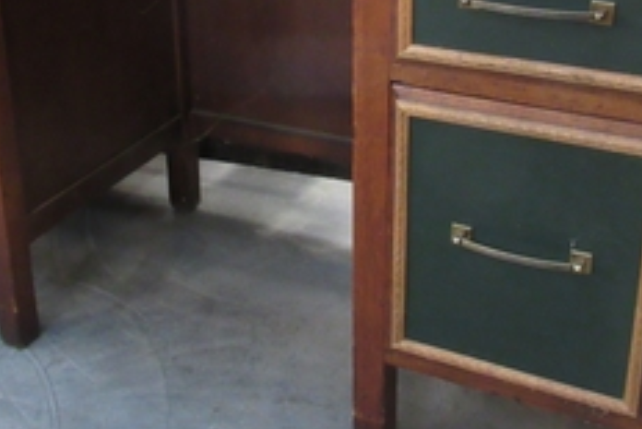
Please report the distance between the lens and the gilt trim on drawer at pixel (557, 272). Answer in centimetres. Approximately 136.4 centimetres.
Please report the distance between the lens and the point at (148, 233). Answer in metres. Approximately 2.162 metres.
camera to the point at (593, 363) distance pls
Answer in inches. Approximately 54.4 inches.
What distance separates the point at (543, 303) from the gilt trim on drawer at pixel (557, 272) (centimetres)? Approximately 4.3 centimetres.
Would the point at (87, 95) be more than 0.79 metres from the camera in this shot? Yes.
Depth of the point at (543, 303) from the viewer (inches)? Approximately 54.5 inches.
